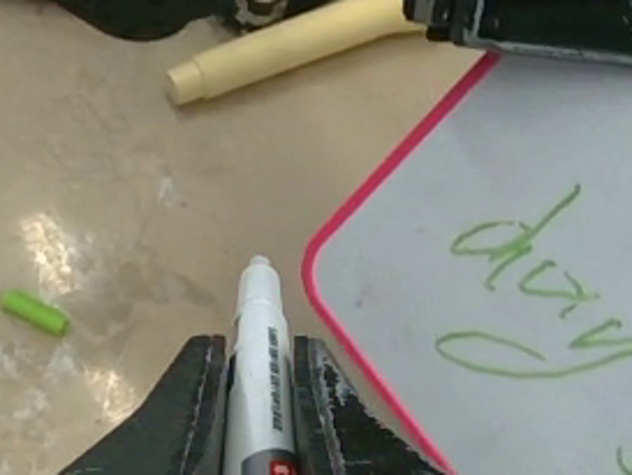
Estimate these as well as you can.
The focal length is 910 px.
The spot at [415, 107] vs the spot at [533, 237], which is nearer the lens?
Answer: spot at [533, 237]
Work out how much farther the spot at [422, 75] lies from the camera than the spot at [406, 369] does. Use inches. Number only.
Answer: 11.4
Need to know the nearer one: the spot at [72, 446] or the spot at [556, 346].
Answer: spot at [556, 346]
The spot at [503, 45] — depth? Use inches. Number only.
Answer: 12.9
